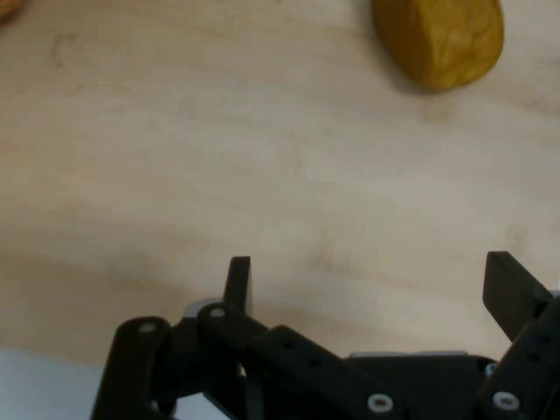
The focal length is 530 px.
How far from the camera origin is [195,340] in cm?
13.7

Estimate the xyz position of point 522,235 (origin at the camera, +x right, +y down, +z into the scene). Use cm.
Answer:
(13.7, 1.5, 30.3)

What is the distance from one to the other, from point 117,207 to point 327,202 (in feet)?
0.372

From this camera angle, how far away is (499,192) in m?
0.308

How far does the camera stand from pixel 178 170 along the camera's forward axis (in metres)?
0.290

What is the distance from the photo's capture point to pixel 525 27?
0.341m

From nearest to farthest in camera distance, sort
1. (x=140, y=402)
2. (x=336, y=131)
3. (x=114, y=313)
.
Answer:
(x=140, y=402) < (x=114, y=313) < (x=336, y=131)

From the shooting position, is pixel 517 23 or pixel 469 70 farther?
pixel 517 23

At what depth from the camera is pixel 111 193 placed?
0.283 metres

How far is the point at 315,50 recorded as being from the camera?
0.321 meters

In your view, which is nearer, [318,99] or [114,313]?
[114,313]

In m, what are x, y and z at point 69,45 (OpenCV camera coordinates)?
(-0.119, -0.093, 0.302)

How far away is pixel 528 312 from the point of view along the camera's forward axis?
15.1 centimetres

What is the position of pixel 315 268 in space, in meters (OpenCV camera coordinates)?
(0.019, 0.032, 0.284)

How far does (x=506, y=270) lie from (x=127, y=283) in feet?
0.598

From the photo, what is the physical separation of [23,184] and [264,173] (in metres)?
0.127

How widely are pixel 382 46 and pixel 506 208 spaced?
4.77 inches

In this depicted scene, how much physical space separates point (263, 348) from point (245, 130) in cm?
20.2

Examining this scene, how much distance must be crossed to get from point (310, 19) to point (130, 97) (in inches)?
4.67

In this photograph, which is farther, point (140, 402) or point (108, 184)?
point (108, 184)

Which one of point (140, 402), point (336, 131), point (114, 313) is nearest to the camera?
point (140, 402)

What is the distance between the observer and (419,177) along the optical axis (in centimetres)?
30.5

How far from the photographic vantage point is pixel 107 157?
28.7cm
